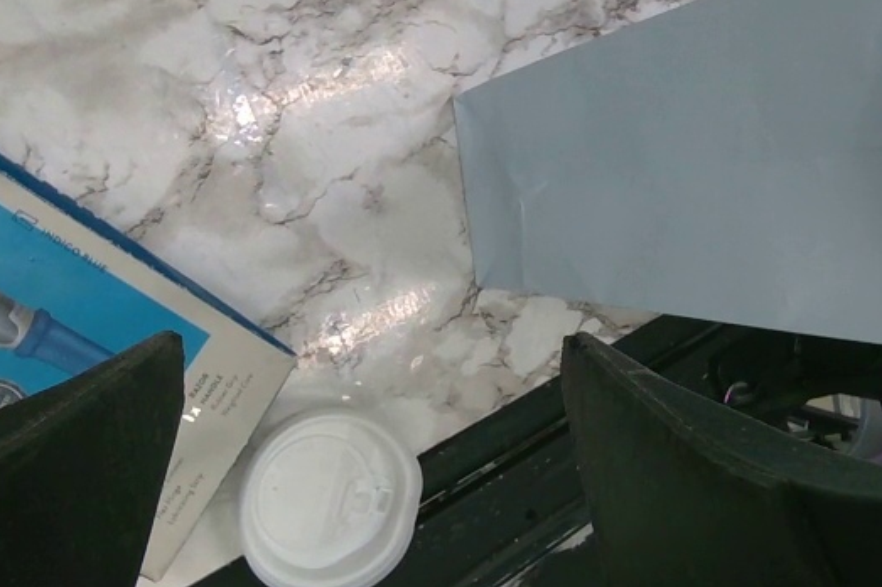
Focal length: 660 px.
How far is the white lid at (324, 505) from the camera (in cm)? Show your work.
Physical span: about 8.9 cm
Edge pixels: (244, 488), (414, 524)
Span in pixels = sqrt((414 - 244)^2 + (524 - 488)^2) = 174 px
Distance = focal length * physical span / span in pixels = 660 * 8.9 / 174 = 33.8 cm
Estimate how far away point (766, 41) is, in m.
0.201
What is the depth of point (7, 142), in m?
0.284
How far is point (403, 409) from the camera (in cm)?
36.5
